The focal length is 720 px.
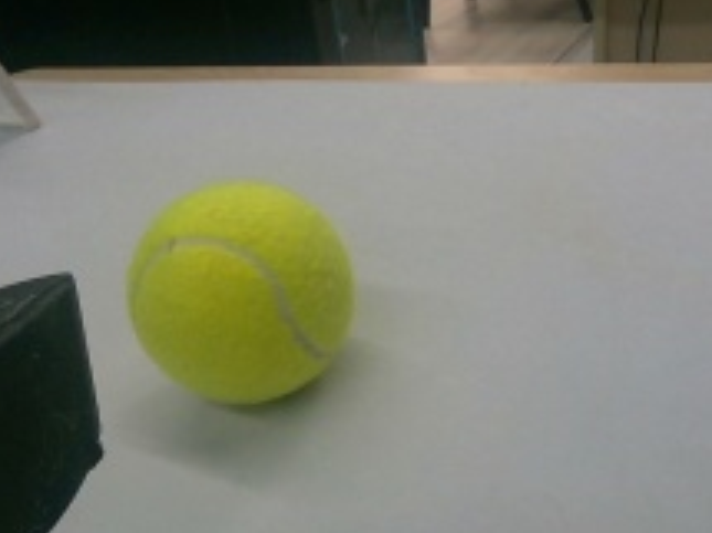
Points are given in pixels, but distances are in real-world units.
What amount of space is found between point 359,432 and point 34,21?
108.8cm

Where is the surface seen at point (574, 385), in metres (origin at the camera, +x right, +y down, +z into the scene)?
(0.065, 0.035, 0.208)

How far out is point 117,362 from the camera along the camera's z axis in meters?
0.262

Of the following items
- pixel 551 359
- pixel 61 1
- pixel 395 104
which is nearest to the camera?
pixel 551 359

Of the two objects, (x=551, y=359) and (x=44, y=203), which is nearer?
(x=551, y=359)

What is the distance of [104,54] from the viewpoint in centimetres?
118.0

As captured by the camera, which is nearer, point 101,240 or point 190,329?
point 190,329

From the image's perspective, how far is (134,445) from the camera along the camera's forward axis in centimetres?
22.1

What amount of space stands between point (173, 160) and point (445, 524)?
12.46 inches

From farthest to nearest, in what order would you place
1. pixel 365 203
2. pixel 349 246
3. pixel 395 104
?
pixel 395 104 → pixel 365 203 → pixel 349 246

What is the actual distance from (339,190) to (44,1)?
936 mm

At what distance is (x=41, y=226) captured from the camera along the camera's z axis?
15.07 inches

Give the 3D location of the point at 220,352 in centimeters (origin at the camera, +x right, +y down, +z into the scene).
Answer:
(-3.6, 2.3, 19.4)

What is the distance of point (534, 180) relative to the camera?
1.088 feet

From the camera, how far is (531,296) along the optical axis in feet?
0.827

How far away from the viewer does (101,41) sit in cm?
117.3

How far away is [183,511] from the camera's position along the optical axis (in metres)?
0.194

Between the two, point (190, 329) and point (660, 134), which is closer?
point (190, 329)

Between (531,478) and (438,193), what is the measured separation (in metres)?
0.180

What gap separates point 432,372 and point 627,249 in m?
0.097

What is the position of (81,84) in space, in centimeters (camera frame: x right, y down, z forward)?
(-23.4, -15.5, 64.0)

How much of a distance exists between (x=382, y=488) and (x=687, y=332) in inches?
4.28

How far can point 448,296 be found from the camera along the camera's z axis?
0.262m
